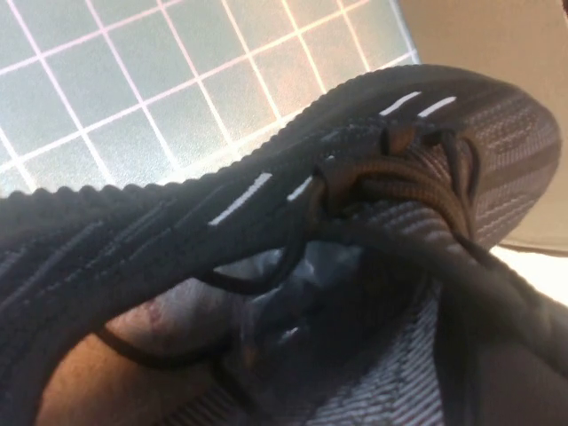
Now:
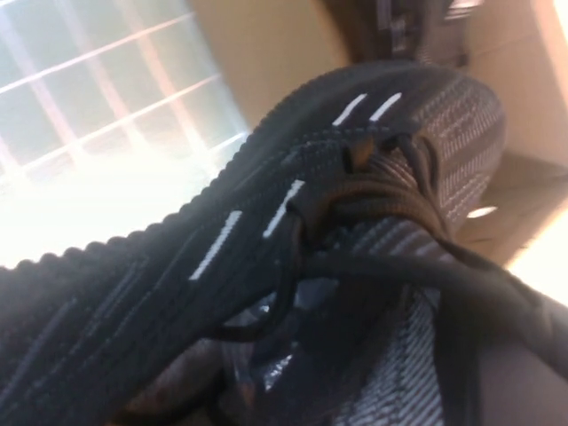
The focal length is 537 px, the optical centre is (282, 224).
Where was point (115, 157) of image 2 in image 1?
[292, 66]
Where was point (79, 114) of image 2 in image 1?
[262, 19]
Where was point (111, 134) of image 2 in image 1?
[290, 42]
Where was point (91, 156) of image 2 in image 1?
[270, 63]
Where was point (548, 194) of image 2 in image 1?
out of view
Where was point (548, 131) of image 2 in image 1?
out of view
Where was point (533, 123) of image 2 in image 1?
out of view
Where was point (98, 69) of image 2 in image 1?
out of view
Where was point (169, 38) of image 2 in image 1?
out of view
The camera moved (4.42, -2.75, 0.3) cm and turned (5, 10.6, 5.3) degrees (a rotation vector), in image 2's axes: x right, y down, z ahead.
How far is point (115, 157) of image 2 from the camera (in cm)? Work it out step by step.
In image 1: (292, 66)
Lens distortion: small
Corrected for the turn = (292, 66) rotated by (-5, -10.6, -5.3) degrees = (180, 118)
Disparity in x = 180 - 115 = 65 px
Pixels from centre = 180 - 282 = -102 px
Depth = (focal length * move right - pixels from centre * move ahead) / disparity = (537 * 4.42 - (-102) * 0.3) / 65 = (2373.54 - (-30.6)) / 65 = 2404.14 / 65 = 37.0 cm
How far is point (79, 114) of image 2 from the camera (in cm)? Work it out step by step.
In image 1: (262, 19)
Lens distortion: small
Corrected for the turn = (262, 19) rotated by (-5, -10.6, -5.3) degrees = (146, 74)
Disparity in x = 146 - 79 = 67 px
Pixels from centre = 146 - 282 = -136 px
Depth = (focal length * move right - pixels from centre * move ahead) / disparity = (537 * 4.42 - (-136) * 0.3) / 67 = (2373.54 - (-40.8)) / 67 = 2414.34 / 67 = 36.0 cm
